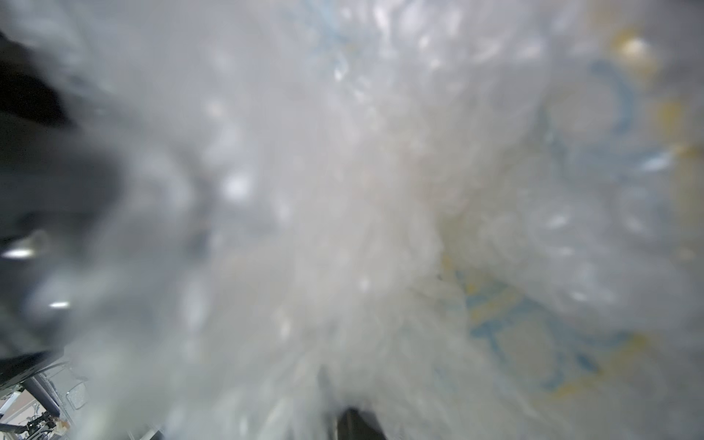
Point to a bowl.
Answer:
(533,327)

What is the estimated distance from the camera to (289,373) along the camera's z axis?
0.356ft

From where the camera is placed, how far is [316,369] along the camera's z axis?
94 mm

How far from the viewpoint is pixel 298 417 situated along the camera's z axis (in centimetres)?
6.7

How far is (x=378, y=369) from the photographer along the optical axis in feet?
0.30

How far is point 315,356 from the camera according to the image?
103 mm
